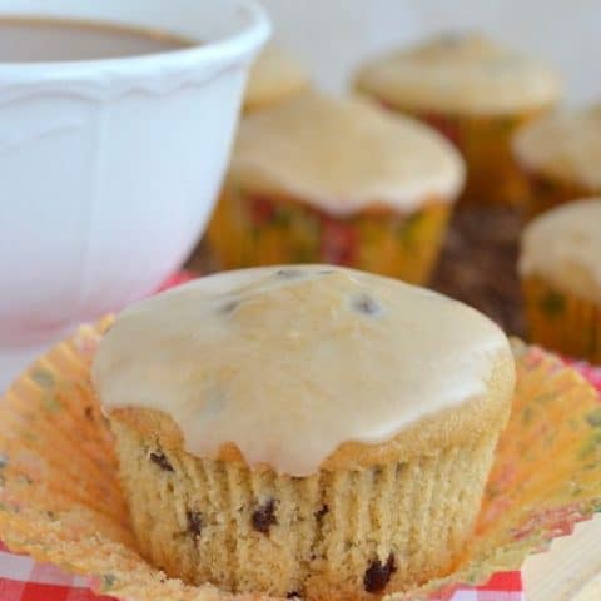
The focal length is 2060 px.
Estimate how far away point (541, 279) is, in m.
0.529
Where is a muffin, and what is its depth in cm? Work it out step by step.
Location: (336, 190)
Endpoints: (223, 193), (461, 185)
Apparent size = √((461 - 223)² + (193 - 185)²) = 238 px
Actual size ≈ 6.6 cm
Depth = focal length · actual size / apparent size = 2060 · 6.6 / 238 = 57.1 cm
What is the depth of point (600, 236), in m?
0.526
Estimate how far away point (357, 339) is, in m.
0.360
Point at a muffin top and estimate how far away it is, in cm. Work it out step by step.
Location: (306, 367)
Endpoints: (95, 363), (512, 374)
Apparent size = √((512 - 95)² + (374 - 363)²) = 417 px
Actual size ≈ 7.3 cm
Depth = focal length · actual size / apparent size = 2060 · 7.3 / 417 = 36.1 cm
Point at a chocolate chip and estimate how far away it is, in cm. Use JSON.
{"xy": [378, 575], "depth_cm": 36.5}
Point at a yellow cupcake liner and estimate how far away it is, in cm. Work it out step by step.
Location: (326, 236)
Endpoints: (210, 228), (441, 246)
Apparent size = √((441 - 210)² + (246 - 228)²) = 232 px
Actual size ≈ 6.5 cm
Depth = focal length · actual size / apparent size = 2060 · 6.5 / 232 = 57.7 cm
